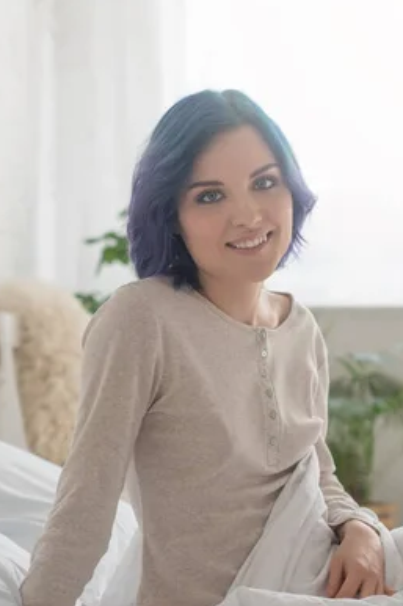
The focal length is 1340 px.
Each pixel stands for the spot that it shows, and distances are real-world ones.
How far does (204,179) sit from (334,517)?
45 centimetres

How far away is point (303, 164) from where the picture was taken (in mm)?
4269

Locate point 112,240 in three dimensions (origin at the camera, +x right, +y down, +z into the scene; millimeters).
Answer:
(-288, -200, 4341)

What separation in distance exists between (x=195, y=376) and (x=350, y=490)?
7.91 feet

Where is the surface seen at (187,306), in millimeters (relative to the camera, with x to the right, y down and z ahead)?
(-17, 5, 1613)

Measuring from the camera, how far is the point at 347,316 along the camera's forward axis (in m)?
4.28

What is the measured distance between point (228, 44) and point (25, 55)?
674mm

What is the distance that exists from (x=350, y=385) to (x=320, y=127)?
82cm

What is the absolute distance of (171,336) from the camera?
1.57m

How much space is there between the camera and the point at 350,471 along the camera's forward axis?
3.89 meters

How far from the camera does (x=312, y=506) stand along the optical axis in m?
1.60

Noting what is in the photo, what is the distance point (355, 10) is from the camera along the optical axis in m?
4.30

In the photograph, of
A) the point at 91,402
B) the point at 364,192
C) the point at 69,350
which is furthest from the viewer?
the point at 364,192

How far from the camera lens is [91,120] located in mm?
4343

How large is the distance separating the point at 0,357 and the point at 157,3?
1.43 metres

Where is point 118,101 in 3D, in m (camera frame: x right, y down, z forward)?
(-0.27, -0.64, 4.31)

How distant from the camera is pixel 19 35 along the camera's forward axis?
158 inches

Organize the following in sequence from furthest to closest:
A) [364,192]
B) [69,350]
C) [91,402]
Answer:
[364,192] → [69,350] → [91,402]

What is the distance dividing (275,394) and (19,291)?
199 cm

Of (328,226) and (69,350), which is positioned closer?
(69,350)

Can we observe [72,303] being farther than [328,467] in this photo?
Yes

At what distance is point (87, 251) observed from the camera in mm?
4328
